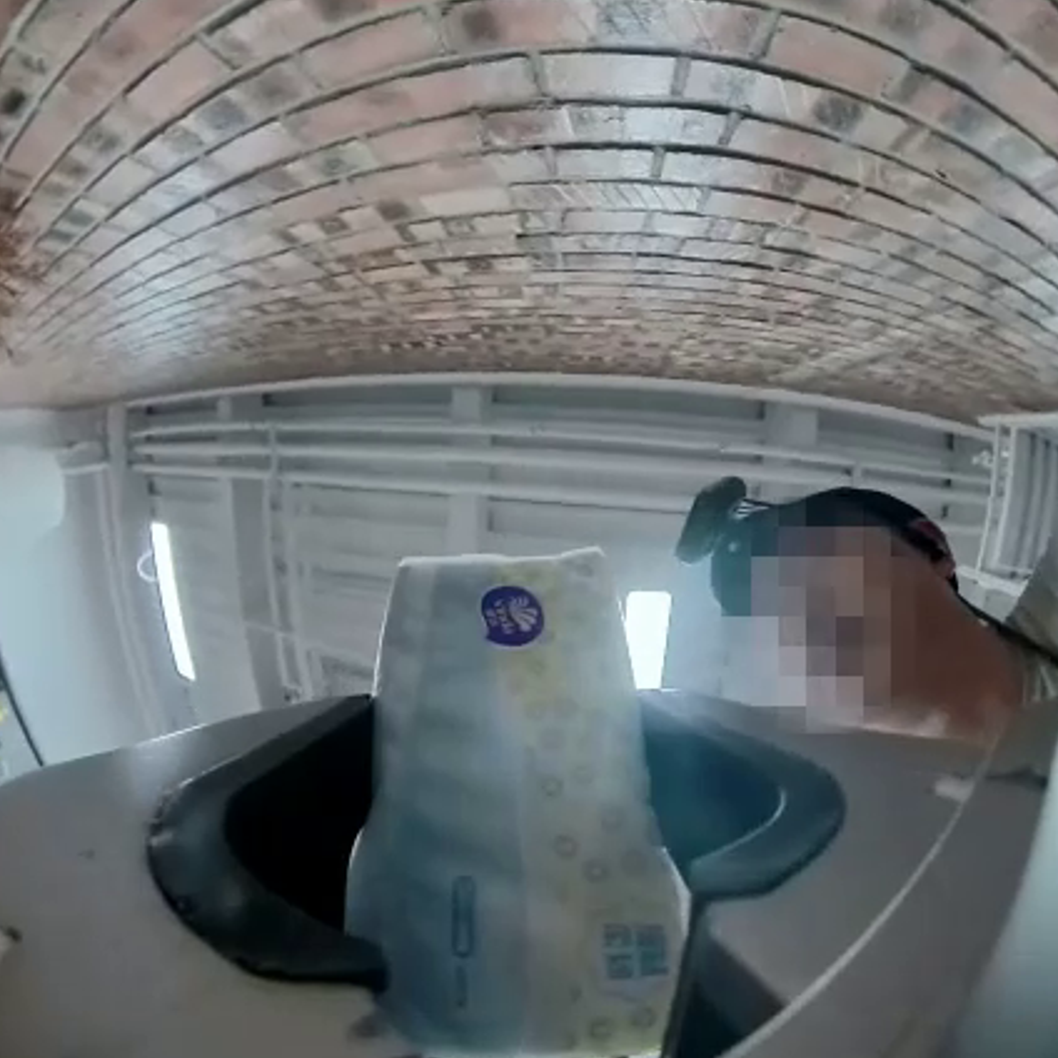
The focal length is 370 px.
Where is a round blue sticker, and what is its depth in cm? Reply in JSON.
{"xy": [512, 612], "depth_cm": 9.6}
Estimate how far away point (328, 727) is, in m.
0.069
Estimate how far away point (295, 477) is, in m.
1.982
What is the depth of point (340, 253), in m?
0.538
